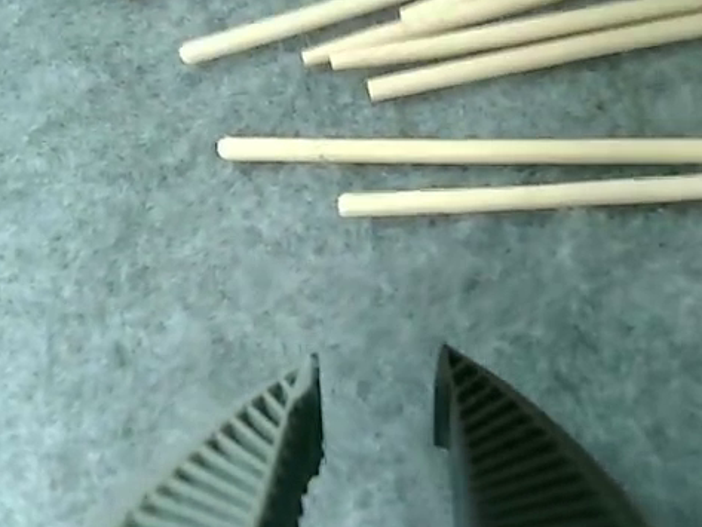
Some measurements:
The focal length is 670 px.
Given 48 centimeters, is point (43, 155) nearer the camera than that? Yes
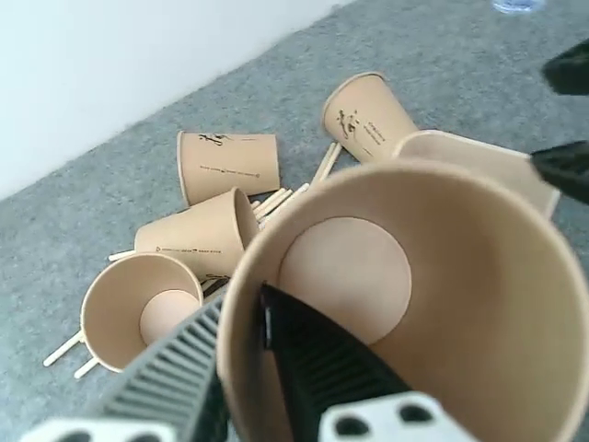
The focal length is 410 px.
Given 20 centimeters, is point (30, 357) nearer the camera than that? No
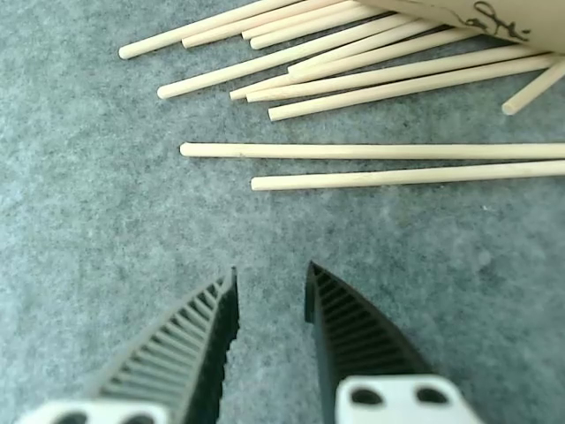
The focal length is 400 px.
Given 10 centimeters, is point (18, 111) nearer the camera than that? No
